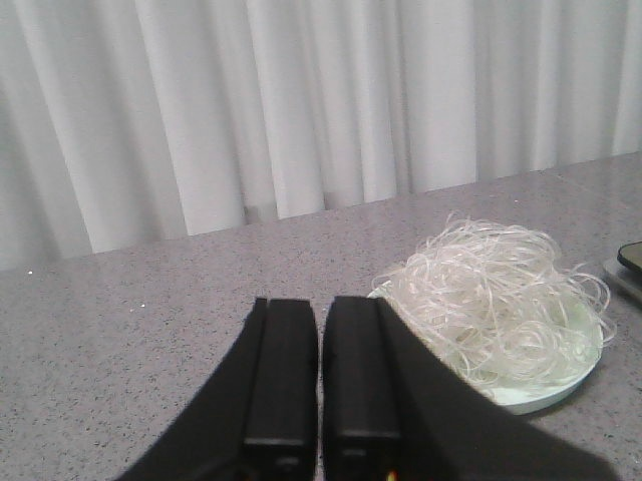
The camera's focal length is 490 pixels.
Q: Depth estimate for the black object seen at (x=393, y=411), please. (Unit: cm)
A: 8.0 centimeters
